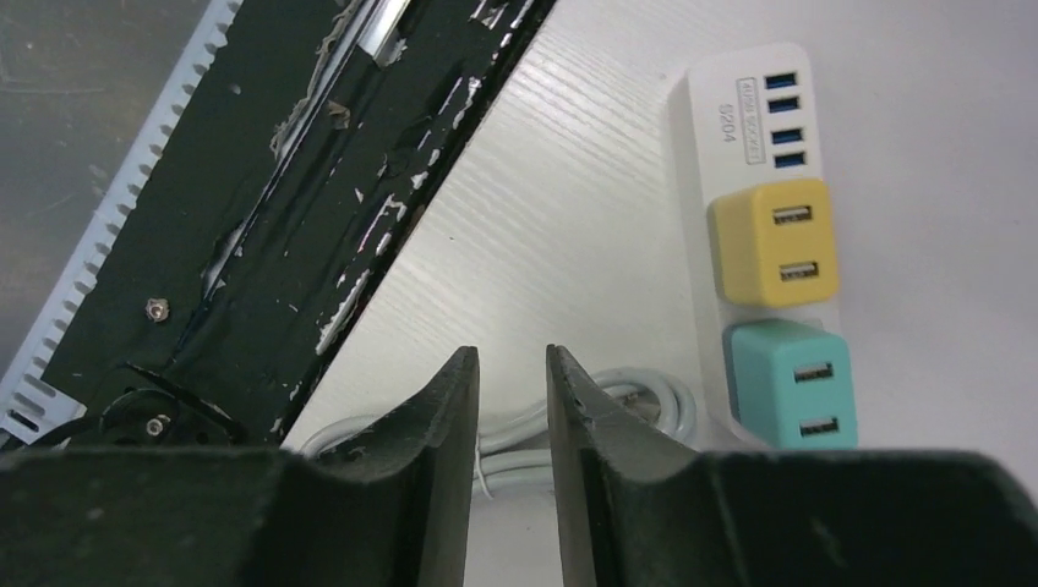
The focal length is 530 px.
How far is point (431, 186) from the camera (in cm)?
24.7
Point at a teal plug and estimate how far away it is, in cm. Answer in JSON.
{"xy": [791, 388], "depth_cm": 16.9}
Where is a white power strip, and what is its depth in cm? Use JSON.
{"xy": [750, 82], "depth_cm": 20.8}
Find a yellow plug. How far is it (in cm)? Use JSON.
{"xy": [772, 219], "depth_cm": 16.7}
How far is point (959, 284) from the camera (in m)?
0.237
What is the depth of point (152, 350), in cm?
25.2
